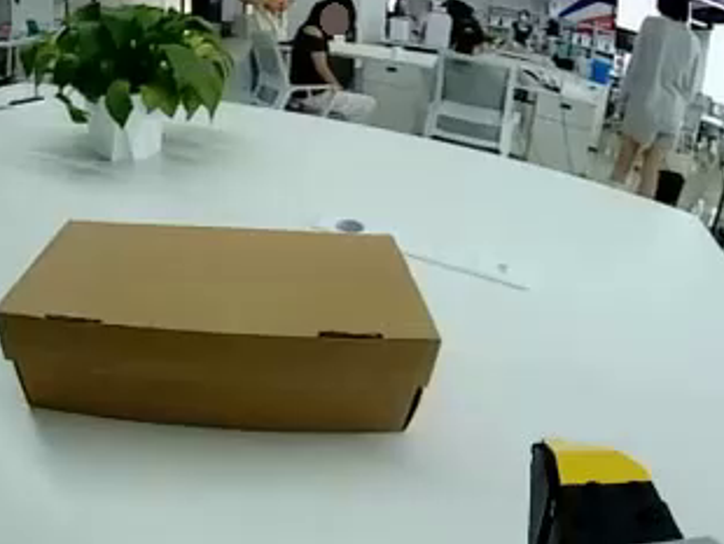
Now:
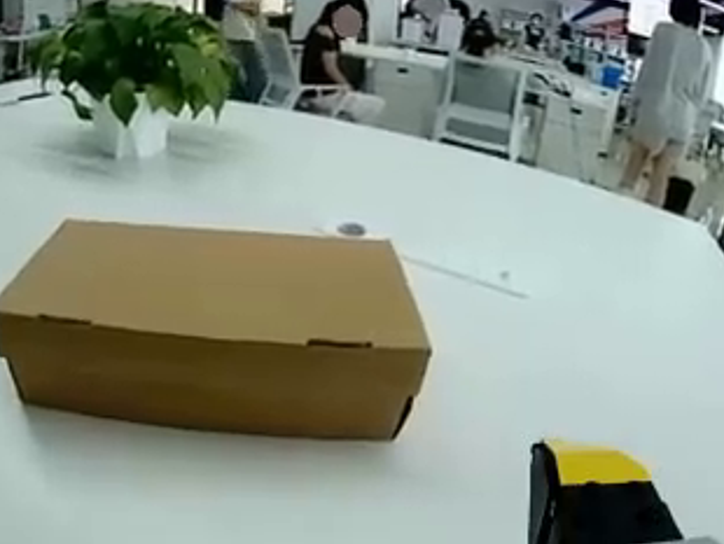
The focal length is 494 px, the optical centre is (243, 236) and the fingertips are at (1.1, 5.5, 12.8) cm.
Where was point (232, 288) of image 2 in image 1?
[239, 284]
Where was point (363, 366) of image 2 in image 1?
[373, 358]
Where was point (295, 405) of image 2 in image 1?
[304, 398]
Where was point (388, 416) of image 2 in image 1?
[398, 407]
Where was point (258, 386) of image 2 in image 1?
[267, 380]
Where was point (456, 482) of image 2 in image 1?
[462, 473]
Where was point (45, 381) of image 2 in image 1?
[51, 382]
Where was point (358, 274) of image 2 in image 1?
[363, 268]
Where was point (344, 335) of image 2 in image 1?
[355, 327]
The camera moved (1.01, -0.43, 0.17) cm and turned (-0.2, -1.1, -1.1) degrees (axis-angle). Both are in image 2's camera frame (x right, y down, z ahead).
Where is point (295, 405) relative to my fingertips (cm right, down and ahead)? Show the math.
Match in image 1: (304, 398)
Lens distortion: small
Without the rotation = (304, 398) rotated by (0.2, 1.1, 1.1) degrees = (310, 398)
Shift in x = 310 − 295 = 15 px
Pixels from centre = 310 − 243 = 67 px
Depth = (focal length × move right − pixels from centre × move ahead) ÷ shift = (494 × 1.01 − 67 × 0.17) ÷ 15 = (498.94 − 11.39) ÷ 15 = 487.55 ÷ 15 = 32.5 cm
Right of the camera ≈ 3.6 cm
Down from the camera ≈ 11.6 cm
From the fingertips = (right, down, depth) − fingertips = (3.6, 11.6, 32.5) − (1.1, 5.5, 12.8) = (2.5, 6.1, 19.7) cm
Is that point where the fingertips would close? no
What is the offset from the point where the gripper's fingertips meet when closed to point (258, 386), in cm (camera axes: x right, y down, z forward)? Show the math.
Match in image 1: (267, 380)
Lens distortion: small
Without the rotation = (267, 380) rotated by (0.2, 1.1, 1.1) degrees = (274, 379)
Shift in x = 274 − 258 = 16 px
Pixels from centre = 274 − 243 = 31 px
Depth = (focal length × move right − pixels from centre × move ahead) ÷ shift = (494 × 1.01 − 31 × 0.17) ÷ 16 = (498.94 − 5.27) ÷ 16 = 493.67 ÷ 16 = 30.9 cm
Right of the camera ≈ 1.0 cm
Down from the camera ≈ 9.7 cm
From the fingertips = (right, down, depth) − fingertips = (1.0, 9.7, 30.9) − (1.1, 5.5, 12.8) = (-0.1, 4.2, 18.1) cm
Is that point where the fingertips would close? no
